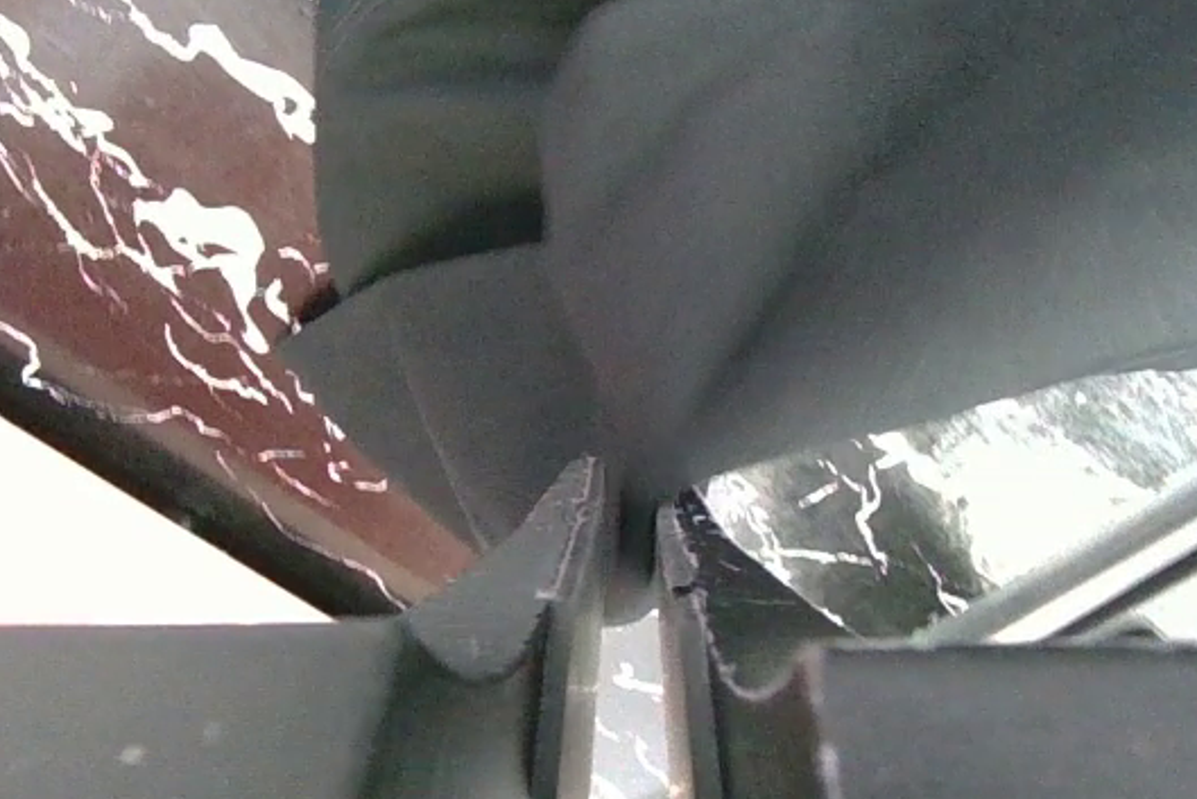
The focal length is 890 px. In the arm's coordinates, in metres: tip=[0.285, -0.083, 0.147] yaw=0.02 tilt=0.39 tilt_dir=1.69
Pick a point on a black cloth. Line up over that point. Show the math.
Black cloth: at (700, 225)
Where the gripper would land: (651, 248)
Offset right in the picture ≈ 0.013 m
Offset up in the picture ≈ 0.008 m
Picture right, in the arm's axes = (cos(yaw), sin(yaw)) = (cos(0.02), sin(0.02)) = (1.000, 0.020)
Picture up, in the arm's axes = (-sin(yaw), cos(yaw)) = (-0.020, 1.000)
Move = offset right × picture right + offset up × picture up = 0.013 × (1.000, 0.020) + 0.008 × (-0.020, 1.000) = (0.013, 0.008) m
Target = tip + move = (0.285, -0.083) + (0.013, 0.008) = (0.298, -0.075) m
Distance to move = √(0.013² + 0.008²) = 0.015 m
Lined up already (within 0.02 m)? 0.015 < 0.02, so yes
